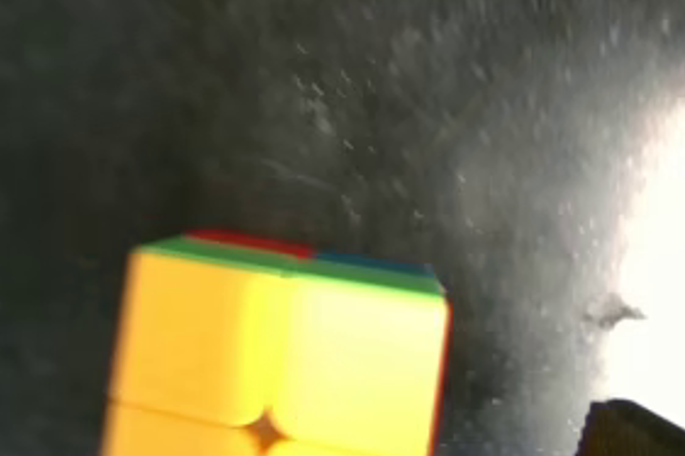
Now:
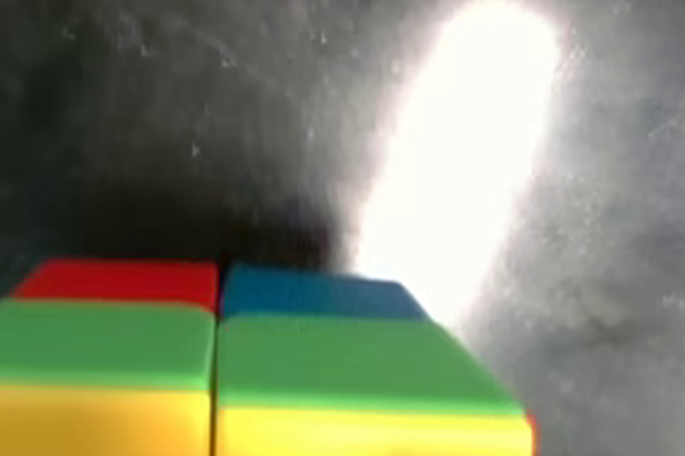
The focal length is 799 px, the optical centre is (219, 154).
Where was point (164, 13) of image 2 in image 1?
[265, 140]
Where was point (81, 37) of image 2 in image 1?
[219, 163]
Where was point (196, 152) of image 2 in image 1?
[298, 222]
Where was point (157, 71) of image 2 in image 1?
[266, 176]
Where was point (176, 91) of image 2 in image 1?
[279, 186]
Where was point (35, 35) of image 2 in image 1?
[192, 166]
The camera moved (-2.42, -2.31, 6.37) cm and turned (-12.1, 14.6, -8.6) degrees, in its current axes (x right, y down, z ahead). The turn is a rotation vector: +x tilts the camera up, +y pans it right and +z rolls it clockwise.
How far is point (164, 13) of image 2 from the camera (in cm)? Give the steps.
Same point in image 1: (265, 140)
Lens distortion: small
With the camera's turn undone = (265, 140) rotated by (12.1, -14.6, 8.6) degrees = (73, -42)
Shift in x = 73 - 164 = -91 px
Pixels from centre = 73 - 219 = -146 px
Depth = (focal length × move right - pixels from centre × move ahead) / shift = (799 × (-2.42) - (-146) × 6.37) / (-91) = (-1933.58 - (-930.02)) / (-91) = -1003.56 / (-91) = 11.0 cm
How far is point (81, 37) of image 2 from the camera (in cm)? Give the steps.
Same point in image 1: (219, 163)
Lens distortion: small
With the camera's turn undone = (219, 163) rotated by (12.1, -14.6, 8.6) degrees = (20, -27)
Shift in y = -27 - 37 = -64 px
Pixels from centre = -27 - 154 = -181 px
Depth = (focal length × move down - pixels from centre × move ahead) / shift = (799 × (-2.31) - (-181) × 6.37) / (-64) = (-1845.69 - (-1152.97)) / (-64) = -692.72 / (-64) = 10.8 cm
